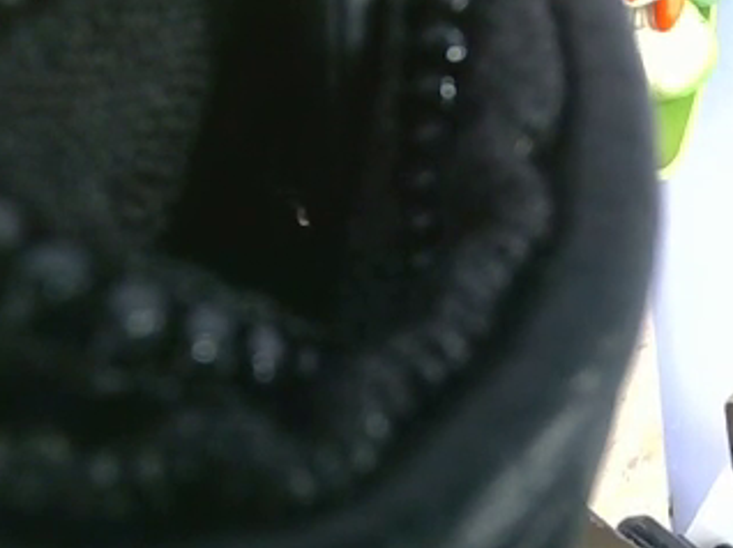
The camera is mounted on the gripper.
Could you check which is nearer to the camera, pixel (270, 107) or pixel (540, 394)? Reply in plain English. The closer one is pixel (540, 394).
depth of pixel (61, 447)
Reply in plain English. Depth: 5.8 cm.
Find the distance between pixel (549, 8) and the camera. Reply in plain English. About 7.3 cm from the camera.
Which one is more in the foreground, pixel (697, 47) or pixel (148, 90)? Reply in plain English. Pixel (148, 90) is nearer.
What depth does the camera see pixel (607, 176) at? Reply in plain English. Around 6.7 cm.
